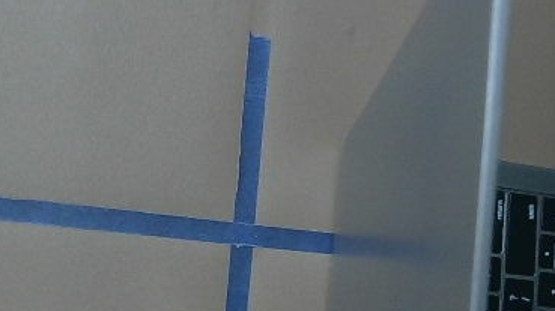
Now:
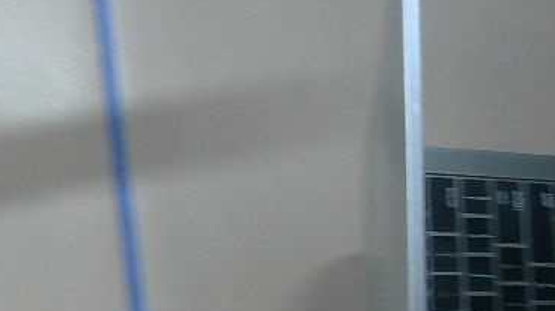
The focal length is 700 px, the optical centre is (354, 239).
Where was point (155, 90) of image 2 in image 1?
out of view
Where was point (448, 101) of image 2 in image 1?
out of view
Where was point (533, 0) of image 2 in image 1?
out of view
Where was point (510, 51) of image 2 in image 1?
out of view
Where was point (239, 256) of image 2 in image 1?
out of view
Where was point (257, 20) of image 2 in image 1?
out of view
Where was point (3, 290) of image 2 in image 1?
out of view
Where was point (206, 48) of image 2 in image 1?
out of view
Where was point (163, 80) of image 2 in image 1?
out of view
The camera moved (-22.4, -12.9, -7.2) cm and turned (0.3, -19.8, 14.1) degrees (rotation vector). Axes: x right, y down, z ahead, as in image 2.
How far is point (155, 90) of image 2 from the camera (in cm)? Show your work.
Match in image 1: out of view, so can't triangulate
Depth by eye ≈ 42.8 cm
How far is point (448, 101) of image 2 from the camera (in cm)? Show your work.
Match in image 1: out of view, so can't triangulate
Depth by eye ≈ 41.8 cm
